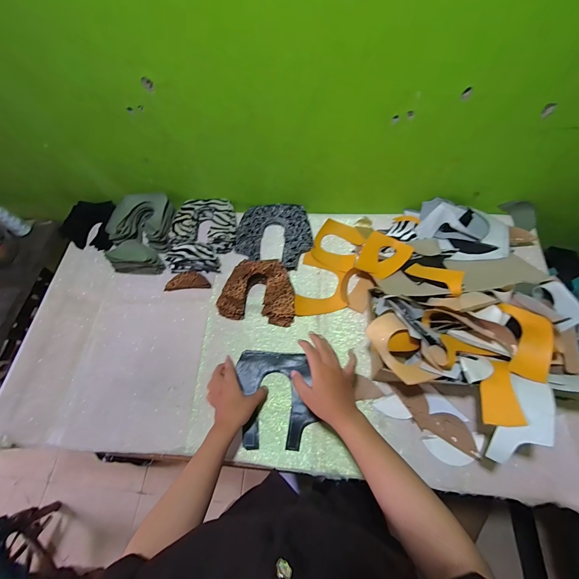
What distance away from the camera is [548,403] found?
433 mm

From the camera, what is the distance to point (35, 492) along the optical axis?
127.1 centimetres

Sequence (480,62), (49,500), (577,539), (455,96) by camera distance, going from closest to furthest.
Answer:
(480,62), (455,96), (577,539), (49,500)

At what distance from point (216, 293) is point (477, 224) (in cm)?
63.8

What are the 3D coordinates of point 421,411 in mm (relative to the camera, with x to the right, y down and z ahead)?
(256, 235, 569)

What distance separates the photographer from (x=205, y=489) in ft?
1.487

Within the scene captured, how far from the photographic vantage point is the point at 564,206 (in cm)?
73.8

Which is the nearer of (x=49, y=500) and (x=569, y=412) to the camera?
(x=569, y=412)

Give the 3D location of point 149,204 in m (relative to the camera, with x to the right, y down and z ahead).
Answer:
(-0.376, -0.229, 0.792)

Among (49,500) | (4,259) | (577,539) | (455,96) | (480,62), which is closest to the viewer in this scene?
(480,62)

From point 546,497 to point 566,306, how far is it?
333 mm

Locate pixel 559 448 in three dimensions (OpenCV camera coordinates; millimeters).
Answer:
(484, 285, 529)

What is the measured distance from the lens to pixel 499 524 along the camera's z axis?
1.100 meters

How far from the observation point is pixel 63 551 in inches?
45.39

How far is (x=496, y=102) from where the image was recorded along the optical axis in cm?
51.2

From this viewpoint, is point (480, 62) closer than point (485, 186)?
Yes

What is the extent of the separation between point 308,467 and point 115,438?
0.397 meters

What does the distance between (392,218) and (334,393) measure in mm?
487

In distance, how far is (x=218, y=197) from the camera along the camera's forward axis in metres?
0.797

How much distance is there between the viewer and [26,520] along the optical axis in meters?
1.028

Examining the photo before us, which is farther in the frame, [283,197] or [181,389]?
[283,197]

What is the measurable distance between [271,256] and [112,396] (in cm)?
48.0

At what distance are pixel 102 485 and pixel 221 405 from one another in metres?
1.154
